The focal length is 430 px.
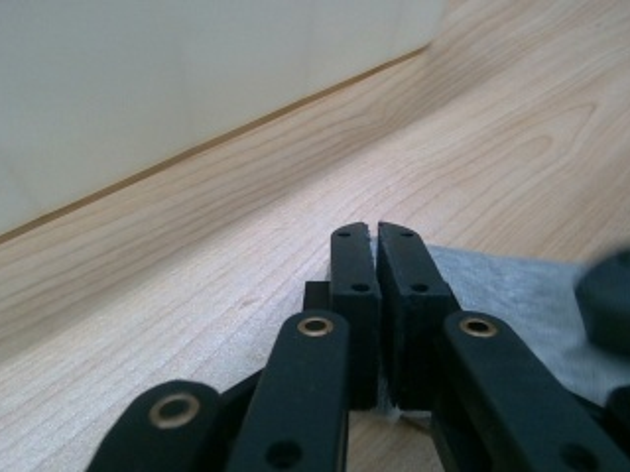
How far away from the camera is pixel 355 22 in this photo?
0.18 metres

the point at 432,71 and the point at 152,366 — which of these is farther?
the point at 432,71

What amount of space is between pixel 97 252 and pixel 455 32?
0.24 meters

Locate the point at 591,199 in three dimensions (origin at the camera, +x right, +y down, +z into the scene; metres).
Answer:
(0.114, -0.015, 0.172)

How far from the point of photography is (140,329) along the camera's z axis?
0.12 meters

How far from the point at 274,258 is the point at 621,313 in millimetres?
97

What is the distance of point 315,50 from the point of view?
178mm

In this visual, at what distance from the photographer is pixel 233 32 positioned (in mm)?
145

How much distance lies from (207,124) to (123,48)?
0.146ft

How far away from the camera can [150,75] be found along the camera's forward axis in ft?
0.44

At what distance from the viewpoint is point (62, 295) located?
0.13m

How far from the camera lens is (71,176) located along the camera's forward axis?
0.458 ft

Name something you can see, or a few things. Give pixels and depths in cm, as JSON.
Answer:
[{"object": "small grey cloth", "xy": [544, 295], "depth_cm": 12.9}]

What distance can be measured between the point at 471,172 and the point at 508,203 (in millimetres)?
21

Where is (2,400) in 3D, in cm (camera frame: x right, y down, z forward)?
(-7.9, 4.2, 11.0)

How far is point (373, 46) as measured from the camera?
20.4cm

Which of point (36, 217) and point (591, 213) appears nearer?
point (36, 217)

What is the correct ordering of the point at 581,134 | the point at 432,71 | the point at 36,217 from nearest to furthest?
the point at 36,217, the point at 581,134, the point at 432,71
